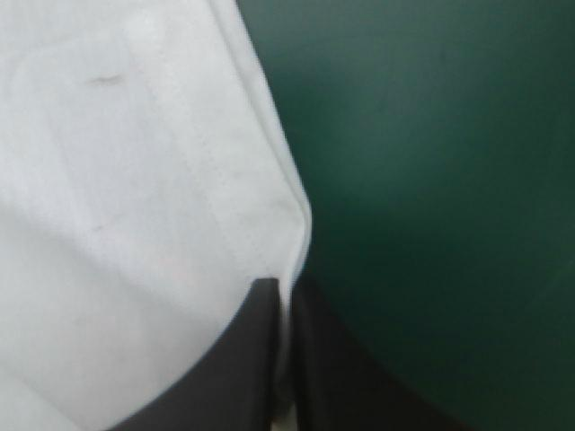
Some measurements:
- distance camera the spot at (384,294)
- 11.6 cm
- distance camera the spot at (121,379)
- 12.2 cm
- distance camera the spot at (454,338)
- 12.0 cm
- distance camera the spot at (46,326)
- 11.9 cm
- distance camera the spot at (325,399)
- 6.6 cm
